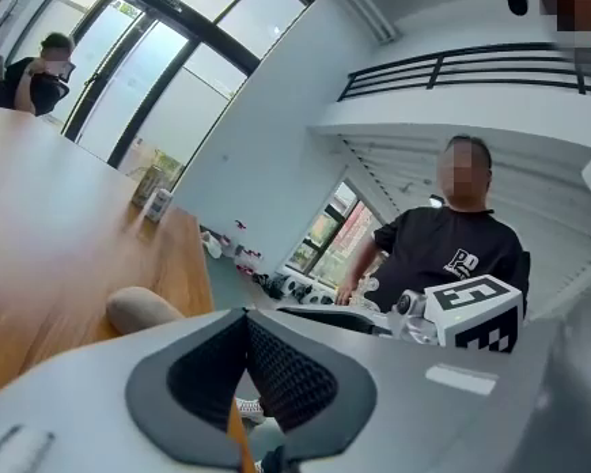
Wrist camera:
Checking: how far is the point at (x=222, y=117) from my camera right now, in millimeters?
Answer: 2412 mm.
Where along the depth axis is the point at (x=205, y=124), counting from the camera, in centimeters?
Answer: Approximately 252.8 cm.
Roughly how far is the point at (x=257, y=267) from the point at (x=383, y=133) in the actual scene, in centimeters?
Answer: Around 269.5 cm.
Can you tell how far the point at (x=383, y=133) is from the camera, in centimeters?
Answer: Close to 224.4 cm.
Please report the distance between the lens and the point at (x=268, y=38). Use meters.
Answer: That's 2.357 m.
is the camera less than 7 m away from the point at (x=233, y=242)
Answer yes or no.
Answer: yes
